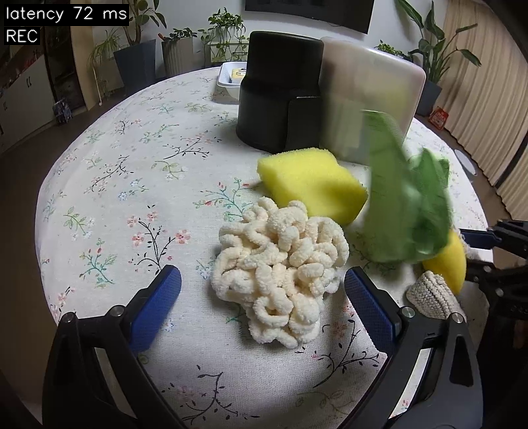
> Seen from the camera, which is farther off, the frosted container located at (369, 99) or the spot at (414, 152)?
spot at (414, 152)
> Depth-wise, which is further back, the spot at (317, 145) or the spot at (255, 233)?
spot at (317, 145)
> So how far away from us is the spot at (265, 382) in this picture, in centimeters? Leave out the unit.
7.8
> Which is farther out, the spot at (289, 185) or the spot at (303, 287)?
spot at (289, 185)
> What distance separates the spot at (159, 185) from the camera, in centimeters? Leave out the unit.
15.6
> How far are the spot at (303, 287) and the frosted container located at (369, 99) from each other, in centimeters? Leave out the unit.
16.4
